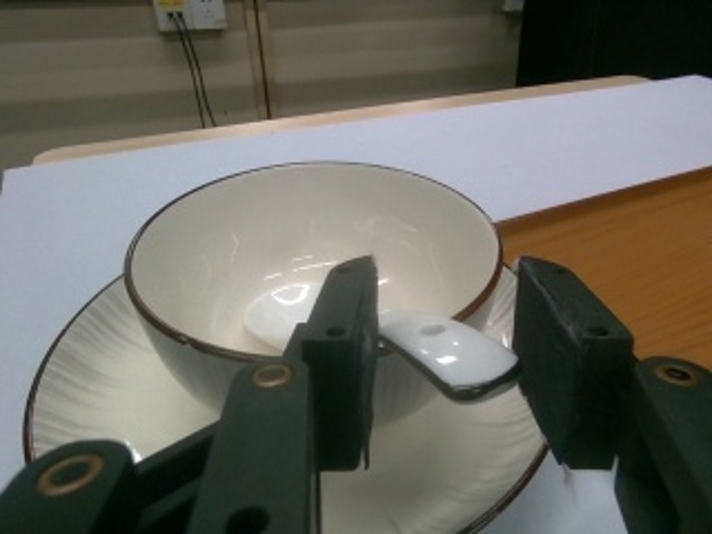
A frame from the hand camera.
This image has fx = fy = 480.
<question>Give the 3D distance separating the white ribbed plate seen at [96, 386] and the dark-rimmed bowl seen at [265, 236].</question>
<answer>81 millimeters.</answer>
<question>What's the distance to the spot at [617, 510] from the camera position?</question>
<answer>149 millimeters.</answer>
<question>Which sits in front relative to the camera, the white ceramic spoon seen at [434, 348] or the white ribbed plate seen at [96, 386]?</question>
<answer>The white ceramic spoon.</answer>
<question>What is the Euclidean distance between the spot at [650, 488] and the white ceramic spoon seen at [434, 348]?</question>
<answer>37 millimeters.</answer>
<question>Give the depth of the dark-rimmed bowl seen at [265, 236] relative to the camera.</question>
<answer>203 millimeters.</answer>
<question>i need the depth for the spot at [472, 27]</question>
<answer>1581 millimeters.</answer>
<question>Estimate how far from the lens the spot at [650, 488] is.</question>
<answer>62 millimeters.</answer>
